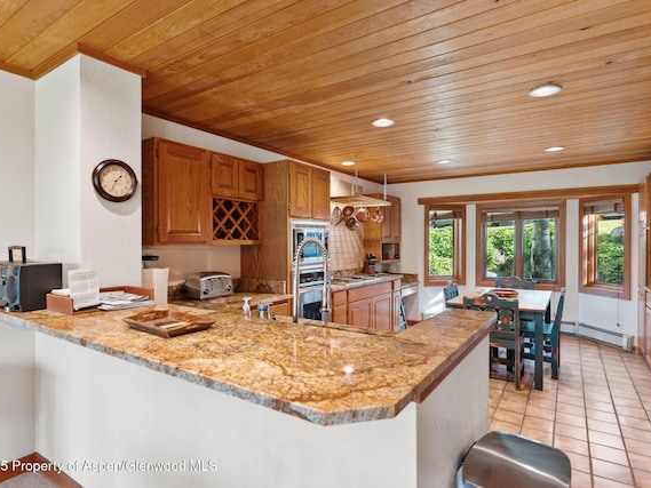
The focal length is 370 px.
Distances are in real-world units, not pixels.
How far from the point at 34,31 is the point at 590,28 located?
2.66 m

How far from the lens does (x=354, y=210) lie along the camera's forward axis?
496 centimetres

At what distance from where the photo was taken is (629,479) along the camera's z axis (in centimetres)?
213

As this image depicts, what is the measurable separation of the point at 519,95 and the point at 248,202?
2.38 m

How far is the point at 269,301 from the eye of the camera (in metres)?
3.09

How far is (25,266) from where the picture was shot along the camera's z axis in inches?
69.2

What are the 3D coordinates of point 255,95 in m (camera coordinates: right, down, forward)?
(-0.48, -1.03, 2.58)

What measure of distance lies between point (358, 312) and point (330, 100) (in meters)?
2.54

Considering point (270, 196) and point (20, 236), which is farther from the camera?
point (270, 196)

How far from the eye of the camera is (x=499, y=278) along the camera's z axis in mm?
5203

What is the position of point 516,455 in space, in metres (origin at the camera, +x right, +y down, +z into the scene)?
(0.69, 0.77, 1.33)

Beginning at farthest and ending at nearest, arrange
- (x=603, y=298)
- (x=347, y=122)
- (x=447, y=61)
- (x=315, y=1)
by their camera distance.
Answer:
(x=603, y=298) > (x=347, y=122) > (x=447, y=61) > (x=315, y=1)

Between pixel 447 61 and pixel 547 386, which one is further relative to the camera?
pixel 547 386

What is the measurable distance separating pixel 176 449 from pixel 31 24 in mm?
2038

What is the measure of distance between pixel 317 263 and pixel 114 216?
214 centimetres

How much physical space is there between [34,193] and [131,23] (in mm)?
1220

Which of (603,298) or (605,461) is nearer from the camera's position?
(605,461)

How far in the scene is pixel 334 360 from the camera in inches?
41.9

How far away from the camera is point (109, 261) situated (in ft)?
6.77

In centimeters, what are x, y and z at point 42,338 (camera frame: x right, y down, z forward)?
(-166, 56, 221)

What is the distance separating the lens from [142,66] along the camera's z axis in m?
2.14

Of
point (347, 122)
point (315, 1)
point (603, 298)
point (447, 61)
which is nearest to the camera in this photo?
point (315, 1)

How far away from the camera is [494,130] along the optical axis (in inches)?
131
